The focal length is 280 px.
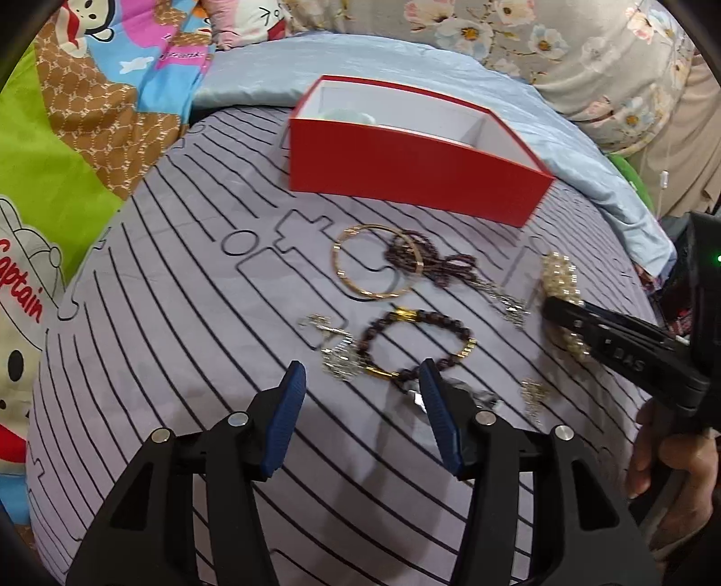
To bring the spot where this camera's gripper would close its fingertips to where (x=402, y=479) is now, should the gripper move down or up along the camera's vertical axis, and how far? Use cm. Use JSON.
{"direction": "down", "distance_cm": 6.0}

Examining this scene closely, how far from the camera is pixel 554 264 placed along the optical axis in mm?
178

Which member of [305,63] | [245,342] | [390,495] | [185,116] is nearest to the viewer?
[390,495]

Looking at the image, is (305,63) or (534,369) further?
(305,63)

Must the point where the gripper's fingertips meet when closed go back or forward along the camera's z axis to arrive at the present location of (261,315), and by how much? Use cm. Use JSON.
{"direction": "forward", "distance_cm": 2.1}

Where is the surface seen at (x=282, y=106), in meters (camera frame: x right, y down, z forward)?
(-0.111, -0.264, 0.318)

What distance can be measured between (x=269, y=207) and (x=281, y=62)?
1.384ft

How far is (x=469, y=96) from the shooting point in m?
0.423

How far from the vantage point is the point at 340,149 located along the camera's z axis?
184 millimetres

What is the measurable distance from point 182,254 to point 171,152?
0.177 metres

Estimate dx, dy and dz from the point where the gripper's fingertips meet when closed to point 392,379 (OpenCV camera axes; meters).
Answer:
(0.018, 0.012, 0.014)

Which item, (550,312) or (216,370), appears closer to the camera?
(216,370)

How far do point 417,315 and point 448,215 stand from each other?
11.0 centimetres

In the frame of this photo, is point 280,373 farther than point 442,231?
No

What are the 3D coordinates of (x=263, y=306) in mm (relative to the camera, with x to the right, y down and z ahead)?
(-56, 8, 155)

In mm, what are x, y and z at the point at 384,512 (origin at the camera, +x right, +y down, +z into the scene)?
(12, 108, 104)

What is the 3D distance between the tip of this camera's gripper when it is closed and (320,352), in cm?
2.7

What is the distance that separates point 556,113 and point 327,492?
1314mm

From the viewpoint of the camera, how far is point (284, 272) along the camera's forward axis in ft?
0.558

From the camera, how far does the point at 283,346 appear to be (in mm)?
145

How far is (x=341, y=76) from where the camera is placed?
0.878ft

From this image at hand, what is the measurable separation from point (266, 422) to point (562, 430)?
92mm

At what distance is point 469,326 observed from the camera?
0.171 m

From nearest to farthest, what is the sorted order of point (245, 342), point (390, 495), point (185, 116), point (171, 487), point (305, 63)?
1. point (171, 487)
2. point (390, 495)
3. point (245, 342)
4. point (185, 116)
5. point (305, 63)

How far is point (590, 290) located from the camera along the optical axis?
21.3 cm

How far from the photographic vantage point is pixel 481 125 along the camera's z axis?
0.307 m

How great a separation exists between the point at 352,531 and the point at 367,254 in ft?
0.555
